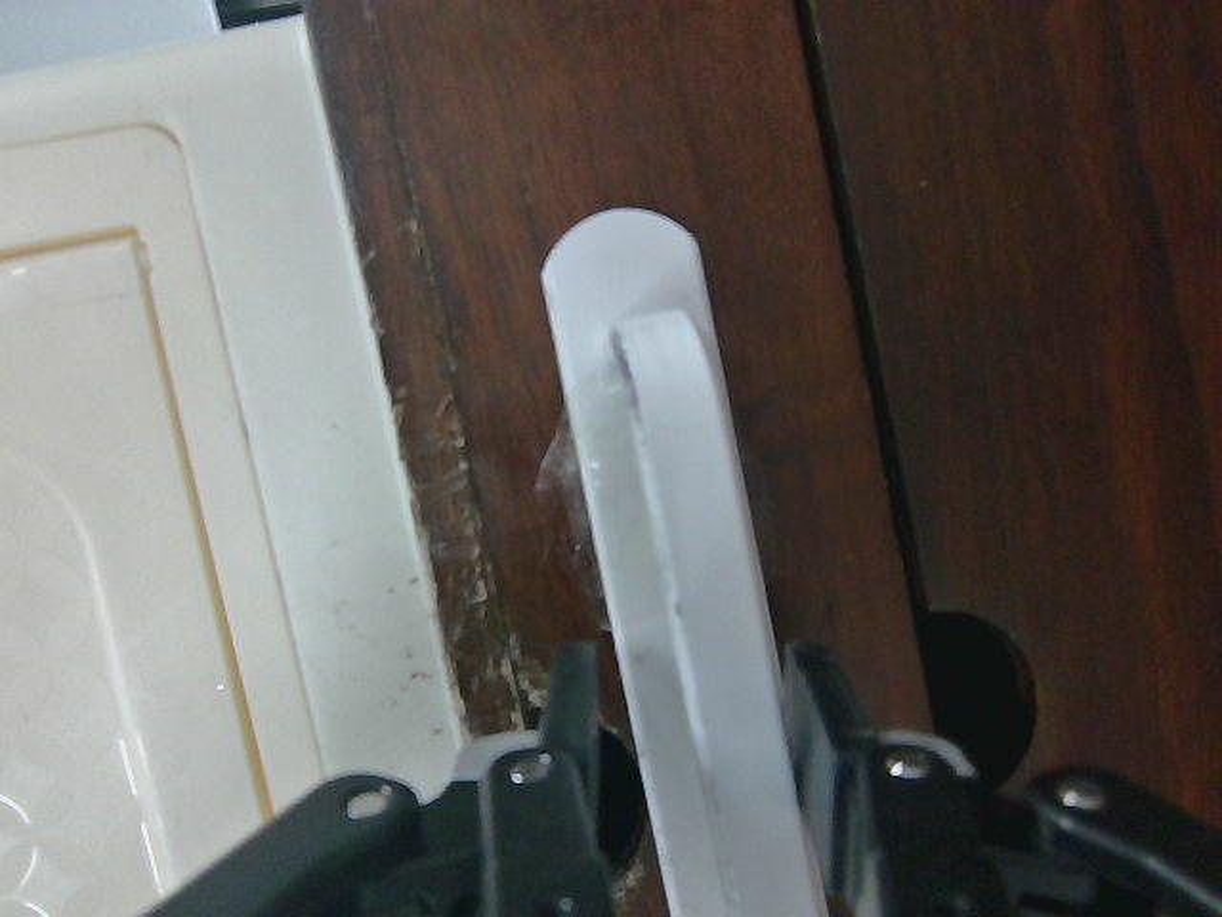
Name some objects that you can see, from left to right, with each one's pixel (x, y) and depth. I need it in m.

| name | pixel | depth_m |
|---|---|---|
| white panel | [241, 107] | 0.168 |
| brown wooden cabinet | [965, 260] | 0.173 |

